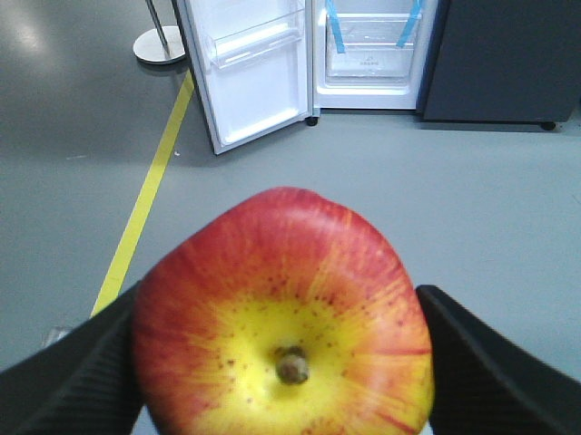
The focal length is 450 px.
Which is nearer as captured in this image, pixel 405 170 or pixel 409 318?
pixel 409 318

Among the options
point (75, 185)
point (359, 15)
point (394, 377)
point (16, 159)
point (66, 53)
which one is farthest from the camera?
point (66, 53)

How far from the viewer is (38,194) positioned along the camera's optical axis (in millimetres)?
1506

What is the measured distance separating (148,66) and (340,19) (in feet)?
3.012

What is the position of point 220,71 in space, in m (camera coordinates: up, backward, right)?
(0.376, -1.271, -0.195)

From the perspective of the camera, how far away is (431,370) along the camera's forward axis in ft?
0.326

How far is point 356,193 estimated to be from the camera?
4.663 ft

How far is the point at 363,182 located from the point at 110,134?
3.117ft

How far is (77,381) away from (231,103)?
4.446ft

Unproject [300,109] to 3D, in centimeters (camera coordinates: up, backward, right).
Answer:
(32.7, -154.5, 4.1)

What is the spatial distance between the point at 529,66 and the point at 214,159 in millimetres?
1037

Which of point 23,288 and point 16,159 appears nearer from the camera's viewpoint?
point 23,288

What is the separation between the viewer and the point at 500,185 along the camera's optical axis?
140.8 centimetres

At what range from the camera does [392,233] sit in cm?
132.4

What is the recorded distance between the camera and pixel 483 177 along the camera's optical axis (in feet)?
4.700

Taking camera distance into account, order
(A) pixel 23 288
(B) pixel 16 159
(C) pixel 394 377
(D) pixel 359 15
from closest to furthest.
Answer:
(C) pixel 394 377 → (A) pixel 23 288 → (D) pixel 359 15 → (B) pixel 16 159

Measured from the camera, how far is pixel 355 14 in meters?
1.420

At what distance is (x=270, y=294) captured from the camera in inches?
3.75

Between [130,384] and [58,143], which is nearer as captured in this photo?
[130,384]

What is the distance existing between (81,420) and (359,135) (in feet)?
5.120

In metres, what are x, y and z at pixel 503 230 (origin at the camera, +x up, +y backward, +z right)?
(-0.078, -1.304, 0.620)

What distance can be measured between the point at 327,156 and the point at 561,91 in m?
0.762

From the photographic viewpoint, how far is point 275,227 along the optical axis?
98 mm
